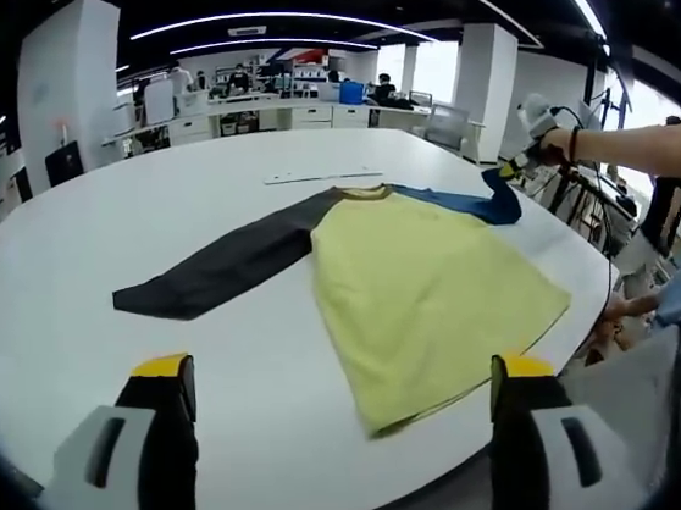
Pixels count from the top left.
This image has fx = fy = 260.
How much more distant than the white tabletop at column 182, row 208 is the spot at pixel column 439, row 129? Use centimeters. Roughly 214.2 cm.
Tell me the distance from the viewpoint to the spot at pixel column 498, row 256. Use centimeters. Roughly 37.0 cm.
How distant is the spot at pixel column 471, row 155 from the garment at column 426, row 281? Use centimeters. Roughly 402.9 cm.
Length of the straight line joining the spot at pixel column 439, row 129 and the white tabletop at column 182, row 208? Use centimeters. Roughly 294.0 cm.
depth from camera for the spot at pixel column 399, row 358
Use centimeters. Roughly 23.0 cm.
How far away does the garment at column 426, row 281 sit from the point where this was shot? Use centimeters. Roughly 32.0 cm.
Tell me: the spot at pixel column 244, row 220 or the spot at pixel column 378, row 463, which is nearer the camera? The spot at pixel column 378, row 463.
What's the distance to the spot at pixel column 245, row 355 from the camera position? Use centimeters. Roughly 22.6 cm.
